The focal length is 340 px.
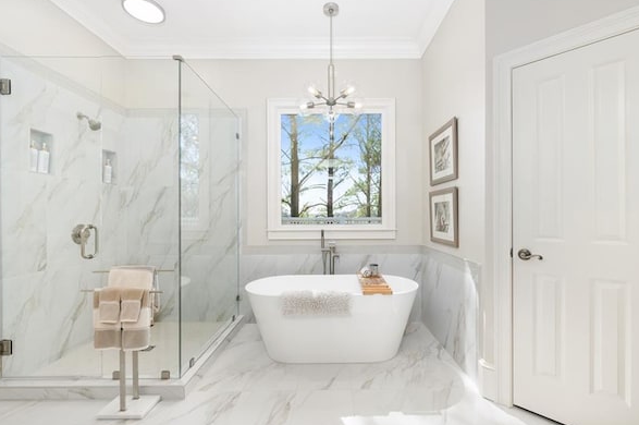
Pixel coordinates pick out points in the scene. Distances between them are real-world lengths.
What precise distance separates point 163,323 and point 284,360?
2.95ft

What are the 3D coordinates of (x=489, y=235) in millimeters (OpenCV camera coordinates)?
(1014, 140, 2044)

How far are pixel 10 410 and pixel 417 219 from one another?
3242 millimetres

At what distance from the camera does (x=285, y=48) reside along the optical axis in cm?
332

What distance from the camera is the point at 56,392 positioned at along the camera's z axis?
203 cm

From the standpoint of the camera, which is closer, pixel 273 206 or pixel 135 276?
pixel 135 276

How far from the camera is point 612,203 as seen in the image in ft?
5.40

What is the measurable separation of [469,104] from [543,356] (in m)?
1.57

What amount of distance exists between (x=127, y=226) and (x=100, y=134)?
65cm

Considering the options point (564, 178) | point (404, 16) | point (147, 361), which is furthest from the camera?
point (404, 16)

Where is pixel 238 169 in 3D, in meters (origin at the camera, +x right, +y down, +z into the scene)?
(-0.78, -0.42, 3.35)

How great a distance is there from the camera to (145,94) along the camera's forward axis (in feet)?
7.45

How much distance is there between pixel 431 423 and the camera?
1805mm

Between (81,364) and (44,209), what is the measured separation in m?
1.02

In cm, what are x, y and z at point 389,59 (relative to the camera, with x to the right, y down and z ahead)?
(68, -149, 337)

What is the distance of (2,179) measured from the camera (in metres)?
2.09

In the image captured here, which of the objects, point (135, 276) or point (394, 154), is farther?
point (394, 154)

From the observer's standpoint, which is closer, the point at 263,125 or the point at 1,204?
the point at 1,204

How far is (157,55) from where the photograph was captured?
11.1 ft

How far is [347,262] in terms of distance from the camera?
3.38 m

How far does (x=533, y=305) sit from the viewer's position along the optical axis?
190cm

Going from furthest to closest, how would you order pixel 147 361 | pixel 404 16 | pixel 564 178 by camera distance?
1. pixel 404 16
2. pixel 147 361
3. pixel 564 178

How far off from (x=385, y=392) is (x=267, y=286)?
4.47ft
